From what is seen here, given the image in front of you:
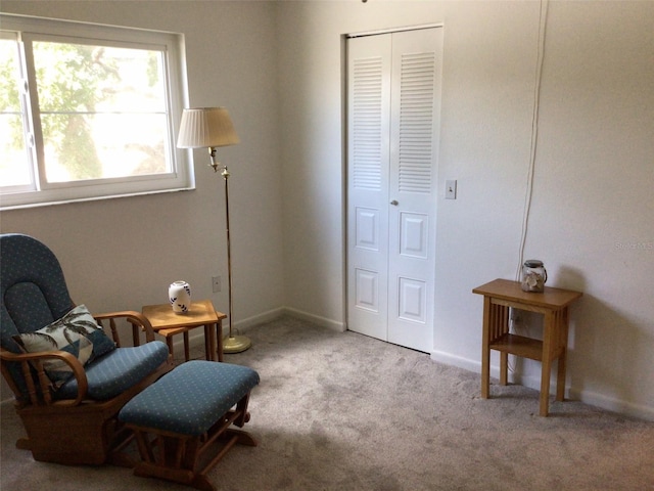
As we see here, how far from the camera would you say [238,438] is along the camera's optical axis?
264cm

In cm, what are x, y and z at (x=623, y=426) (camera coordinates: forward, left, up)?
(277, -147, -90)

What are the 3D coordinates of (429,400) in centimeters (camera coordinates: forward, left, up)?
(306, -56, -85)

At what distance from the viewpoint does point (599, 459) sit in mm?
2502

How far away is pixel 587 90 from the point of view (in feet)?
9.04

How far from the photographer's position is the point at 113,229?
10.9 feet

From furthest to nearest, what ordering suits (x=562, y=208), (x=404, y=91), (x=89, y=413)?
(x=404, y=91) > (x=562, y=208) > (x=89, y=413)

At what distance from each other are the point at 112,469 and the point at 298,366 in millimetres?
1302

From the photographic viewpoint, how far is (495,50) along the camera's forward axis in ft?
9.87

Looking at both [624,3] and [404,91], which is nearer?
[624,3]

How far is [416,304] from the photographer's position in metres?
3.68

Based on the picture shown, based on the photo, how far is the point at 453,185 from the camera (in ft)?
10.8

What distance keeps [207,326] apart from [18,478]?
1.11 meters

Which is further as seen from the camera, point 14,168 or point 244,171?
point 244,171

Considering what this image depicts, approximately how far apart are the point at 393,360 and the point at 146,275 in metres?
1.65

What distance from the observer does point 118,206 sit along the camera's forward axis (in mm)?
3316

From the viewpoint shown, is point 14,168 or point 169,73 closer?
point 14,168

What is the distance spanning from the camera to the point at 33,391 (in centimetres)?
240

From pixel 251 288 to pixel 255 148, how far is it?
104cm

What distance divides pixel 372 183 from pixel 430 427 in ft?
5.41

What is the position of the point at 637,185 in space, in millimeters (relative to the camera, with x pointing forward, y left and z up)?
(2678, -1487, 287)

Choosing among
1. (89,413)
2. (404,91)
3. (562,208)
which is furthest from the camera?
(404,91)

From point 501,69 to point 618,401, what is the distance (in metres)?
1.85
